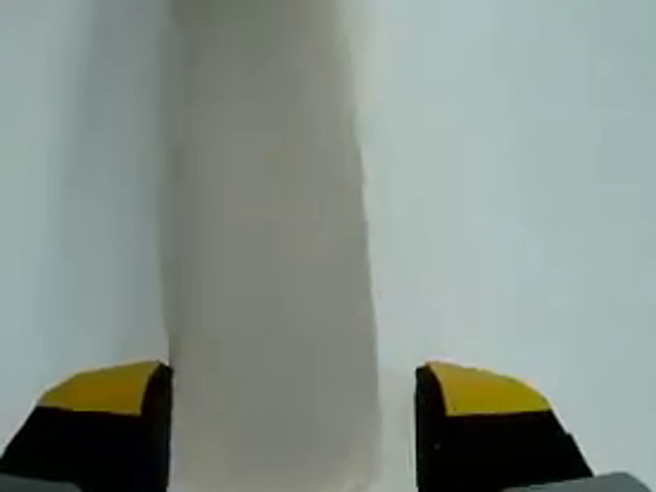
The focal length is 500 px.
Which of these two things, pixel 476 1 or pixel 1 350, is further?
pixel 476 1

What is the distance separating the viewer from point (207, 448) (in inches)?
5.68

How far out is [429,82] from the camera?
0.571ft

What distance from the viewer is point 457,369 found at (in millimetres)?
110

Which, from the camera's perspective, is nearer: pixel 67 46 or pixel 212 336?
pixel 212 336

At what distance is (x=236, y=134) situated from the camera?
16.8 cm

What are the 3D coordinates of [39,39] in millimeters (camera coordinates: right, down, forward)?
(-124, -84, 175)

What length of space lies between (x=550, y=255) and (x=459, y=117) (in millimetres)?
59

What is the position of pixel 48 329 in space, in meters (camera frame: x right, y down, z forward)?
(-0.096, 0.033, 0.155)

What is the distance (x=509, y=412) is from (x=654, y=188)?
133 mm

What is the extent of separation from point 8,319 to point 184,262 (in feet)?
0.24

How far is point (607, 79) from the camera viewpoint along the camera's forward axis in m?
0.18

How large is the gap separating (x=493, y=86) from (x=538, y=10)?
4.7 centimetres

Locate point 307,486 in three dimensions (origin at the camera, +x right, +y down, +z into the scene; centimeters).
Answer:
(-0.5, 7.6, 14.4)

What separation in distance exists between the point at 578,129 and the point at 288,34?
0.12m

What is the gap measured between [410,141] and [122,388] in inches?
4.81

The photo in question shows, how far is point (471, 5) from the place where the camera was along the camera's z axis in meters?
0.18

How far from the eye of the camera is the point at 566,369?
157 millimetres

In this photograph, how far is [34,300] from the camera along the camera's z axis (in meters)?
0.16

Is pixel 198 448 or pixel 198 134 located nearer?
pixel 198 448

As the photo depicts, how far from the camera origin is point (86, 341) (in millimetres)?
155
